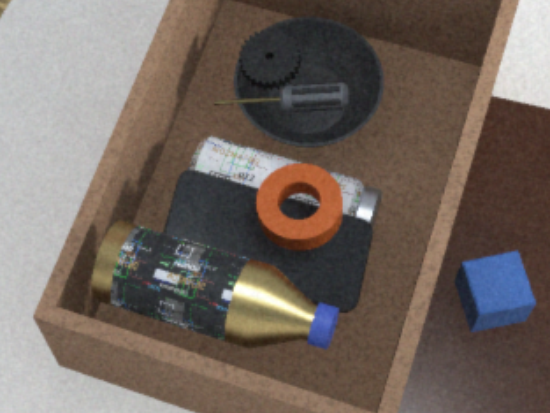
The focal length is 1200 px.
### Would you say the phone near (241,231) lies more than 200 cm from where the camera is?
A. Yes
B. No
B.

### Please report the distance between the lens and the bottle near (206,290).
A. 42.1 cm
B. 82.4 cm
B.

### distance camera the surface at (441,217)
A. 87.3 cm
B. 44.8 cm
A.

